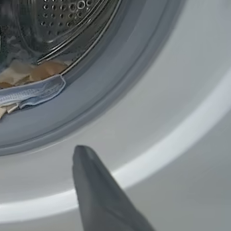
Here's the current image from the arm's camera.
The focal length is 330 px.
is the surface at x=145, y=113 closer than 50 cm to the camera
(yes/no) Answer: Yes.
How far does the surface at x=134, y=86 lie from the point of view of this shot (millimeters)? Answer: 297 mm.
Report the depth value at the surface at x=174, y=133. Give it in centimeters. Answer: 32.9 cm.
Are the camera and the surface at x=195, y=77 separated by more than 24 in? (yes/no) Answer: No.
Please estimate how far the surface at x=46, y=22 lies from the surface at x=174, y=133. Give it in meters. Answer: 0.363 m.
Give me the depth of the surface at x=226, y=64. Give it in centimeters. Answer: 30.0 cm.
